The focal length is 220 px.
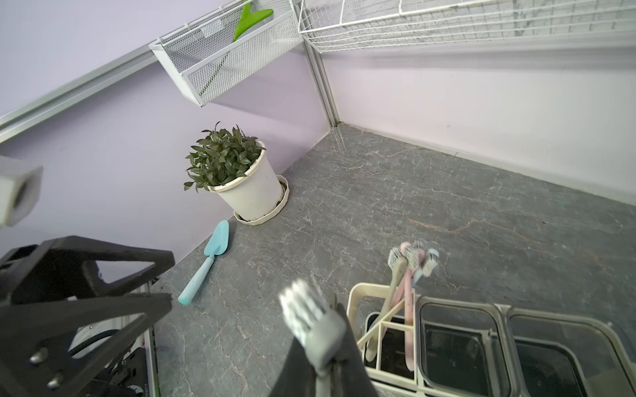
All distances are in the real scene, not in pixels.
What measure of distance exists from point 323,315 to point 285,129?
2.271ft

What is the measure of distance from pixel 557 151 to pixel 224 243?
0.685 m

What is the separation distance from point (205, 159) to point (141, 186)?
182 mm

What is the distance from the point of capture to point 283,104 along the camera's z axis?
2.254 feet

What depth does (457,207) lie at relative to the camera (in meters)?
0.416

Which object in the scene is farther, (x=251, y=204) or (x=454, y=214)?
(x=251, y=204)

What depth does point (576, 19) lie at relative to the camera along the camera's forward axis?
18.4 centimetres

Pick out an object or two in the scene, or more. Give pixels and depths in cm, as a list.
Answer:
- grey toothbrush (306,316): 7.3 cm

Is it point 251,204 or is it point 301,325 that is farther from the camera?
point 251,204

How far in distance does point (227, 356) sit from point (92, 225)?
41.3 cm

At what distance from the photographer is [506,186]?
16.11 inches

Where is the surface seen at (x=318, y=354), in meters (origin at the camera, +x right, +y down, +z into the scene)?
(0.000, 0.044, 0.065)

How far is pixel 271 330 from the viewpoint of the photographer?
0.386 meters

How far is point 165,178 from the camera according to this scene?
0.550 meters

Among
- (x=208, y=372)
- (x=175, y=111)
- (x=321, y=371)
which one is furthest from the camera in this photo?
(x=175, y=111)

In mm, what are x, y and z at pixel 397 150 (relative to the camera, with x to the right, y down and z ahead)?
(203, -103, 577)

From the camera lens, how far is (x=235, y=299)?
0.453 meters

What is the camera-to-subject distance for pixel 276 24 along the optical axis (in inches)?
18.19
